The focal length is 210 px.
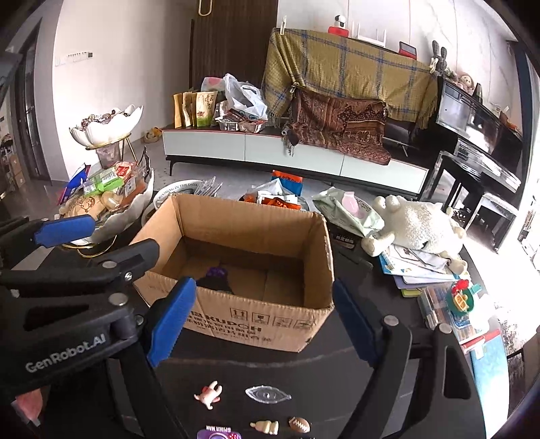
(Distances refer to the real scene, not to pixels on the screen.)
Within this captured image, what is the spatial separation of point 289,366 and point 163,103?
3.489 metres

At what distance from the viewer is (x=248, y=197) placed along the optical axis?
0.429 meters

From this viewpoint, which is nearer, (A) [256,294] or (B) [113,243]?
(A) [256,294]

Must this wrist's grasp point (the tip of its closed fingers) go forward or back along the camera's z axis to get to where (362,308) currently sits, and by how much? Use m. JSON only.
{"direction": "back", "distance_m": 0.045}

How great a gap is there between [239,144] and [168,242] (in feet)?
3.753

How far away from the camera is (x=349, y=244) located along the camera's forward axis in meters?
0.433

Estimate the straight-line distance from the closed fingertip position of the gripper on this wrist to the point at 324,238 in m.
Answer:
0.137

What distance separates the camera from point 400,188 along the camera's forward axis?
4.045 feet

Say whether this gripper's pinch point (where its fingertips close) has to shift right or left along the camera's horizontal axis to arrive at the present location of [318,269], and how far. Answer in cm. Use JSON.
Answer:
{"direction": "right", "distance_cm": 6.4}

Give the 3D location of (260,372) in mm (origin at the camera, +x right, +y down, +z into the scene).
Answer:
(-6, 218, 237)

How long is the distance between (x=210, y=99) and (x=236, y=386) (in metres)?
1.566

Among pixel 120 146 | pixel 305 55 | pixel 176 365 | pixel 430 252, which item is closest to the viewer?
pixel 176 365

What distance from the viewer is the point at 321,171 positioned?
131.4cm

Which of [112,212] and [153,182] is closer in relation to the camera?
[112,212]

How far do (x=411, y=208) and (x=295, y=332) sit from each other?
368 mm

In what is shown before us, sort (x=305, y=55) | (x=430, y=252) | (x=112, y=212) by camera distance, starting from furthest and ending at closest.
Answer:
(x=305, y=55) > (x=430, y=252) > (x=112, y=212)

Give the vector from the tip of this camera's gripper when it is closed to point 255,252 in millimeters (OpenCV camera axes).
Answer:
(-15, 15, 193)

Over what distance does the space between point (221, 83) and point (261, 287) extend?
5.147ft

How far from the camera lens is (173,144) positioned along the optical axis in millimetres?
1381

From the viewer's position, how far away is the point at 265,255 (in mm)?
320

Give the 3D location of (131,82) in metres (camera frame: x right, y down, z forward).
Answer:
(-1.689, -1.747, 1.787)

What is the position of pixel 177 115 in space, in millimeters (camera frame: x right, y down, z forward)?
(-642, -768, 1302)

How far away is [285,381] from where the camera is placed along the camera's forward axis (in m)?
0.227

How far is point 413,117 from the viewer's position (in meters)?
1.085

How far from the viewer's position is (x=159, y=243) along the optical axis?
27.0cm

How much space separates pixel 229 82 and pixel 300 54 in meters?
0.534

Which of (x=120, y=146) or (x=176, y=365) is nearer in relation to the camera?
(x=176, y=365)
